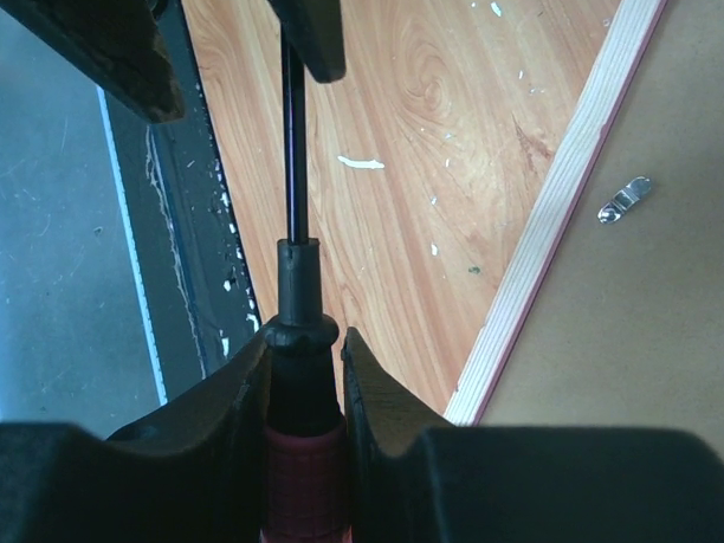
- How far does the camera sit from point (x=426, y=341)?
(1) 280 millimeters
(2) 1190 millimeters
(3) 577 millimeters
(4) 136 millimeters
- (1)
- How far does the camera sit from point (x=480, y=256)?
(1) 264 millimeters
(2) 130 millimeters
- (1)
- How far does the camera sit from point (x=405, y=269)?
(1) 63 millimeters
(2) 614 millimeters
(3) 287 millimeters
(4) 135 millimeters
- (3)
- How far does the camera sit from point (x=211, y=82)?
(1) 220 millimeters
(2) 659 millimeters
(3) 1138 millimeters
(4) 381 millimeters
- (4)
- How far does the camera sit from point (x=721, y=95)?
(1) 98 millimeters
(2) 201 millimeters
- (2)
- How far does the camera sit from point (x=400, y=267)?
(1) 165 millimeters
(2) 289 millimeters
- (2)
